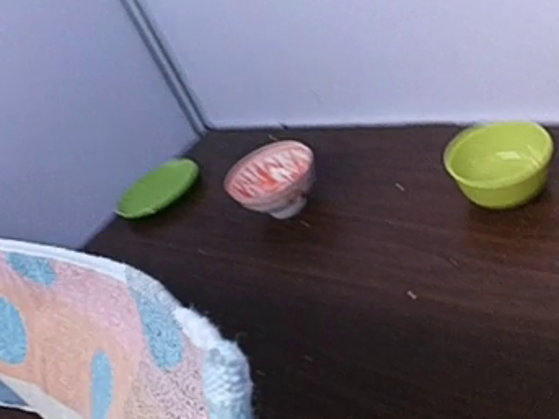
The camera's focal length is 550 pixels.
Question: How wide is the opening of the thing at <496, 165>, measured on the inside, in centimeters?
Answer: 10.1

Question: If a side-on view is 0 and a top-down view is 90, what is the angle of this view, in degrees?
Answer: 31

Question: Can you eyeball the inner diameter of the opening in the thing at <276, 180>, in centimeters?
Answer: 10.1

